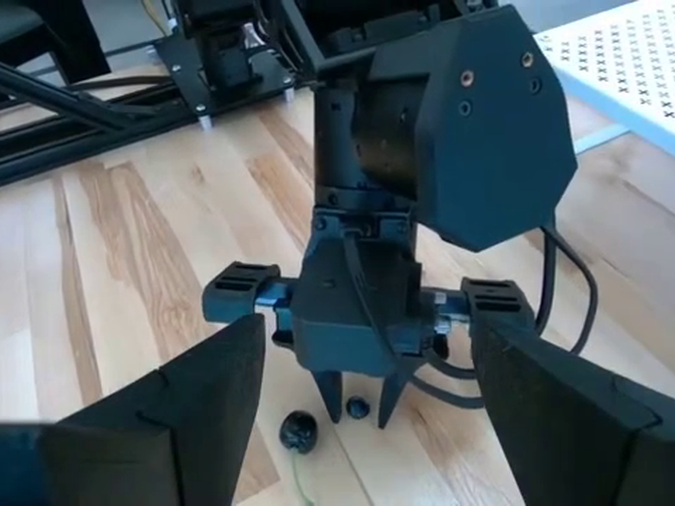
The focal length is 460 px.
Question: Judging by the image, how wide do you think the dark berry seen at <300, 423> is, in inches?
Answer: The dark berry seen at <300, 423> is roughly 0.9 inches across.

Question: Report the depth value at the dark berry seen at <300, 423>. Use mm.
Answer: In camera coordinates, the dark berry seen at <300, 423> has a depth of 281 millimetres.

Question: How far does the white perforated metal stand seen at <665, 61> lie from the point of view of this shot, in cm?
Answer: The white perforated metal stand seen at <665, 61> lies at roughly 30.4 centimetres from the camera.

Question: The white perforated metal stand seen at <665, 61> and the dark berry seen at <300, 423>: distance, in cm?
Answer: distance from the white perforated metal stand seen at <665, 61> to the dark berry seen at <300, 423> is roughly 33.9 centimetres

